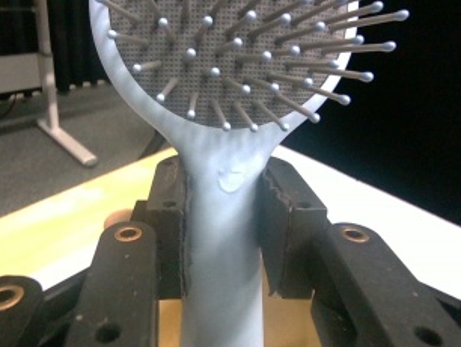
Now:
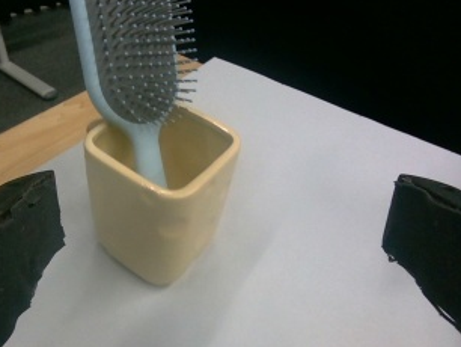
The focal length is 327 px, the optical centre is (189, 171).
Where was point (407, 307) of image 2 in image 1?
out of view
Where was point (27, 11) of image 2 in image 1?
[86, 84]
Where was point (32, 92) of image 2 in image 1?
[74, 159]
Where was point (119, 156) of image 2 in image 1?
hidden
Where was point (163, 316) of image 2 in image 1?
out of view
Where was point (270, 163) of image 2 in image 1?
hidden
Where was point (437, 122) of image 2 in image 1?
out of view
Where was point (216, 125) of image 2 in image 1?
hidden
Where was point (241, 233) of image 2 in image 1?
out of view
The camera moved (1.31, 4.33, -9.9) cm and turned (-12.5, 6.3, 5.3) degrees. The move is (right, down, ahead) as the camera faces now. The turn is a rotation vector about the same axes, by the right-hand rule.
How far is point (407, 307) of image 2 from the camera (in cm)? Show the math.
Match in image 1: out of view, so can't triangulate
Depth ≈ 27.2 cm
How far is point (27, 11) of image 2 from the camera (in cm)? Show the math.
Match in image 1: (86, 84)
Lens distortion: small
With the camera's turn undone = (86, 84) rotated by (12.5, -6.3, -5.3) degrees = (21, 9)
Parallax in x = 21 − 27 = -6 px, too small to triangulate
Depth ≈ 204.3 cm
